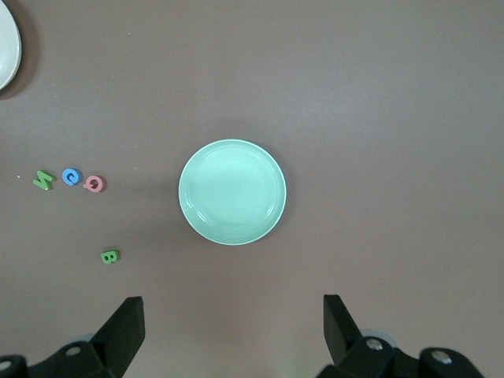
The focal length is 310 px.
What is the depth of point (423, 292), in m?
0.605
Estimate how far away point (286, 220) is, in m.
0.591
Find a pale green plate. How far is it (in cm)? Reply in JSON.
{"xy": [231, 185], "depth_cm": 58.1}
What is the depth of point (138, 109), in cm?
56.6
